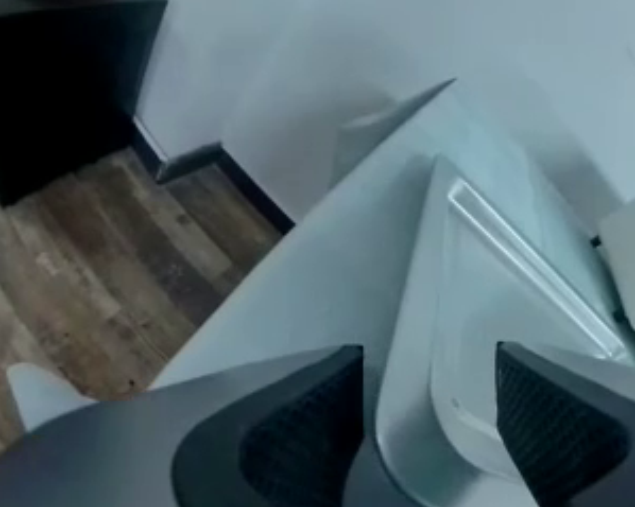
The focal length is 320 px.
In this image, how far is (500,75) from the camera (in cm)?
47.1

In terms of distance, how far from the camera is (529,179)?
1.221 ft

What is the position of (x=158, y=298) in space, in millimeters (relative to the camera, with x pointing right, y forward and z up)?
(-417, 886, -123)

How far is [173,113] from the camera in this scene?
0.718 metres

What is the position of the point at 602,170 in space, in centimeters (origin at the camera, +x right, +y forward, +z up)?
(55.6, 45.5, 14.6)

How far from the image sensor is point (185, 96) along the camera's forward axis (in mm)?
689

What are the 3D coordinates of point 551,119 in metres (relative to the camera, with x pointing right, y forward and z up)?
(0.434, 0.462, 0.248)

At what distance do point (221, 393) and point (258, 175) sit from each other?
36.71 inches

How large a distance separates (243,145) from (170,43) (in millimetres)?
401

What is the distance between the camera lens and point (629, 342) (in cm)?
27.7

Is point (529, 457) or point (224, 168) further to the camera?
point (224, 168)

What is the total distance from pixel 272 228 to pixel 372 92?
23.14 inches

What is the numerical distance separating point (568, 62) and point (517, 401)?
2.019 ft

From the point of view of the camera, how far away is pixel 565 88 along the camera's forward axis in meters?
0.414

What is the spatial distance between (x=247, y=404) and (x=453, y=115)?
13.59 inches

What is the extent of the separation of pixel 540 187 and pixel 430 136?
0.848 ft

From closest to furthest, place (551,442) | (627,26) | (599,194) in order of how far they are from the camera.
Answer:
1. (551,442)
2. (627,26)
3. (599,194)

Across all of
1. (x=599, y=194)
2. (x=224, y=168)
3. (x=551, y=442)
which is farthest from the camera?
(x=224, y=168)

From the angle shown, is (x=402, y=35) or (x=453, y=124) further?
(x=402, y=35)

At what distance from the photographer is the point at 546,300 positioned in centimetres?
21.8

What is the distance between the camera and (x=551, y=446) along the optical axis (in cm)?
7.3

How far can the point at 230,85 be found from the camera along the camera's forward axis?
761 millimetres

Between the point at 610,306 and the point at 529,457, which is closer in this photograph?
the point at 529,457
